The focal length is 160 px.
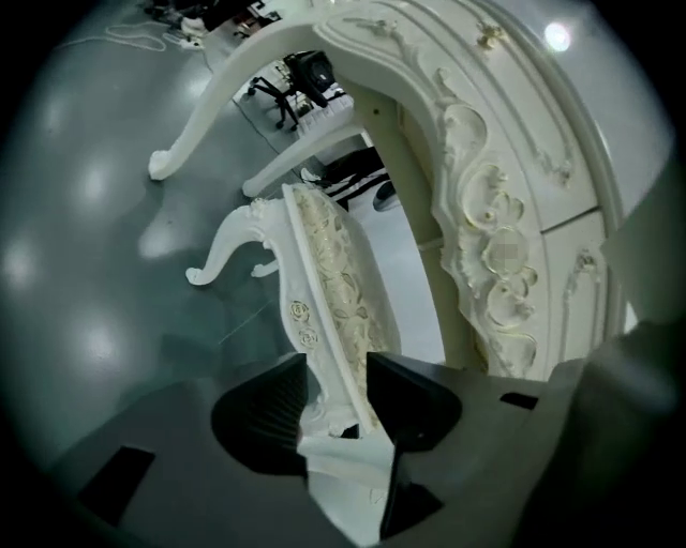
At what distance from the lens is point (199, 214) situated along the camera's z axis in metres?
0.399

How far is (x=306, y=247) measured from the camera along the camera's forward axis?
0.518 ft

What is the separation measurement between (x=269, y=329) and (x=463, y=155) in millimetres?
638

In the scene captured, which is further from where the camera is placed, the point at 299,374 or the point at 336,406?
the point at 336,406

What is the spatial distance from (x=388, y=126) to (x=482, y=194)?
0.502 m

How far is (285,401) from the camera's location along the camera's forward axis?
6.8cm

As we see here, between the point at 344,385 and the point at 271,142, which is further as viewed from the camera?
the point at 271,142

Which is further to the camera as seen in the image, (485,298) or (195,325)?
(195,325)

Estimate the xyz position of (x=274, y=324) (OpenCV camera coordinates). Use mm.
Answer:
(-248, 196, 560)

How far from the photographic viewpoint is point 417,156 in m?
0.377

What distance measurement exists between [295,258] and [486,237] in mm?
164

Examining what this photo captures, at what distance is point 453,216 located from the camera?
3.90 inches

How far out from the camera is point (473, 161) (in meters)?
0.077

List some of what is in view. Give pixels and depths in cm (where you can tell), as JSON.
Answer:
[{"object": "stool", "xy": [331, 288], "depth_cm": 16.5}, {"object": "dark glossy floor", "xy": [86, 269]}, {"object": "dressing table", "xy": [505, 214]}]

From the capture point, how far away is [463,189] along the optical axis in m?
0.085

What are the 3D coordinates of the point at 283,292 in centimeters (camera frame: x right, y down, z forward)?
(-6.4, 2.3, 17.2)

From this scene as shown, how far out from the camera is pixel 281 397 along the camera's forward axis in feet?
0.215

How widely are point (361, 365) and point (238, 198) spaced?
71.8cm
